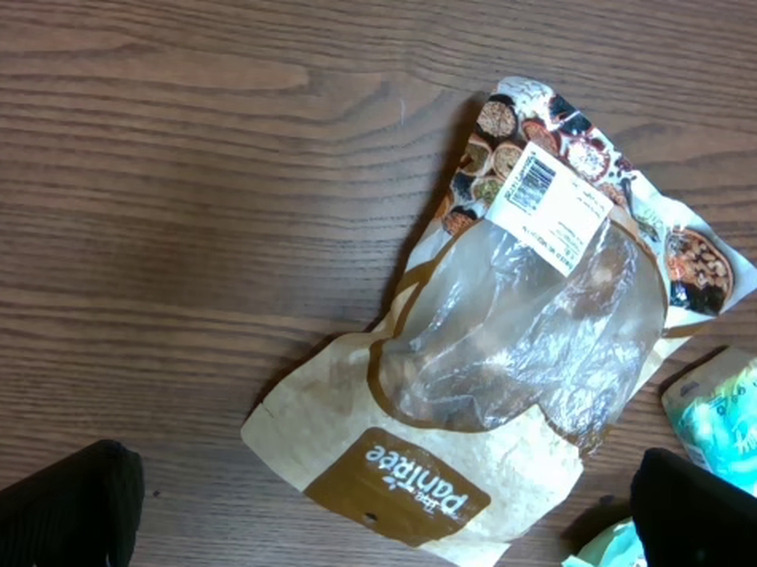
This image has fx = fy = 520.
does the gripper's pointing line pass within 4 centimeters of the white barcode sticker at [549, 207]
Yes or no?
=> no
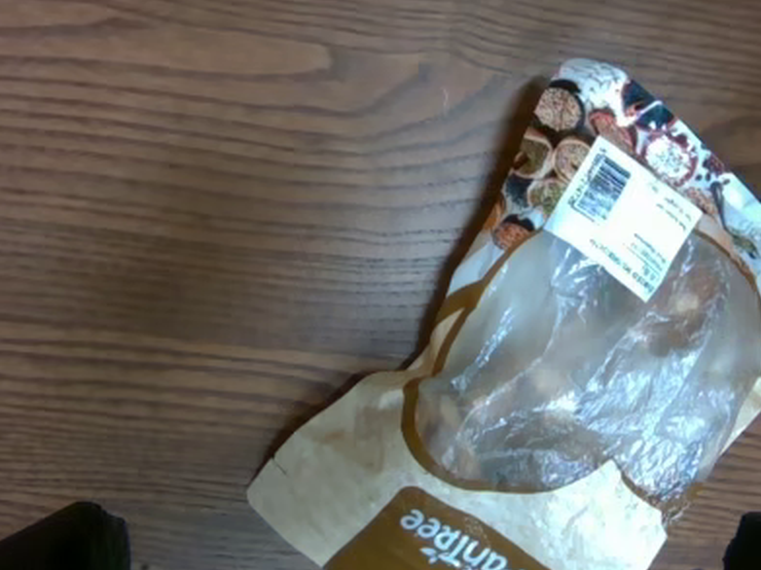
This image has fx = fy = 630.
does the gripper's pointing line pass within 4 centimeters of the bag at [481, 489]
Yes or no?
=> no
